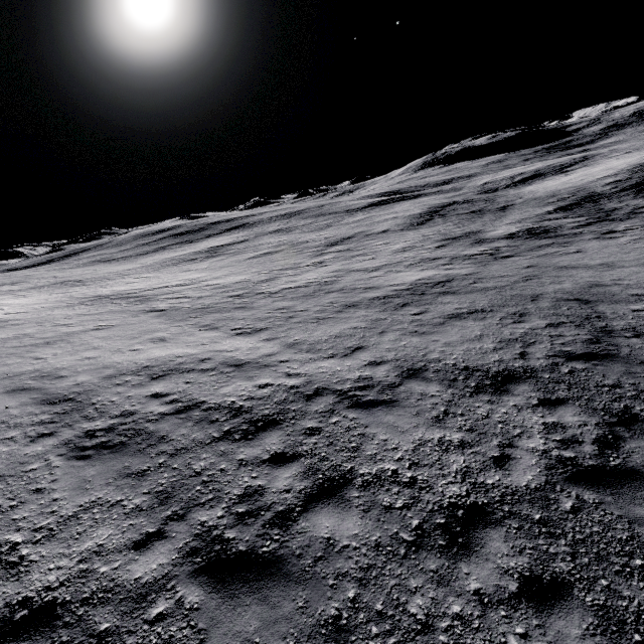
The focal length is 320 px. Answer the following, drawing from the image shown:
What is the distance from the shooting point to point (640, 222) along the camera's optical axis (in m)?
19.6

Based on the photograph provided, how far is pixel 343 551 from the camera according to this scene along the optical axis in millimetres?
4488

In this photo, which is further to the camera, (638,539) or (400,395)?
(400,395)

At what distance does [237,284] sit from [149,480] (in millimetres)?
15925

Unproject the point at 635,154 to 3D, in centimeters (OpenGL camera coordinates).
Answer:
(3939, 2106, -4047)

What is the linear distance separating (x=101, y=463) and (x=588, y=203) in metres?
35.7

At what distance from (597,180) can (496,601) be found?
42646mm

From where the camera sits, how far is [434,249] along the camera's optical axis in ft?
70.8

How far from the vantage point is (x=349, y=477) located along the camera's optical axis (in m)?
5.62

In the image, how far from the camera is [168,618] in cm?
391

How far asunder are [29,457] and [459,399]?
29.7 feet

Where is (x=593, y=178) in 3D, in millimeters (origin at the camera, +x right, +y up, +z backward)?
(28687, 15168, -34062)

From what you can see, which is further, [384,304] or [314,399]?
[384,304]

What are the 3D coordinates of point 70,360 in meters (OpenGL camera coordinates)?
(-8.16, -1.26, -10.46)

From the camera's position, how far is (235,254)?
36.8 meters

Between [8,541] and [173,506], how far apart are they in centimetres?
228

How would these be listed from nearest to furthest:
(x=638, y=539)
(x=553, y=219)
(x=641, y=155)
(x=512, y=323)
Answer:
1. (x=638, y=539)
2. (x=512, y=323)
3. (x=553, y=219)
4. (x=641, y=155)

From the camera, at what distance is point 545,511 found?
4.80 metres

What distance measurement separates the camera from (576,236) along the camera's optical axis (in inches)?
747

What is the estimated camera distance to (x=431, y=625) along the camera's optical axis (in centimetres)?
372

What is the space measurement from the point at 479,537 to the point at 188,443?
541cm

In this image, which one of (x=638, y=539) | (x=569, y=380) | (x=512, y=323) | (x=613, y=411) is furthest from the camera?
(x=512, y=323)

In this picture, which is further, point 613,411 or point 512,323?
point 512,323
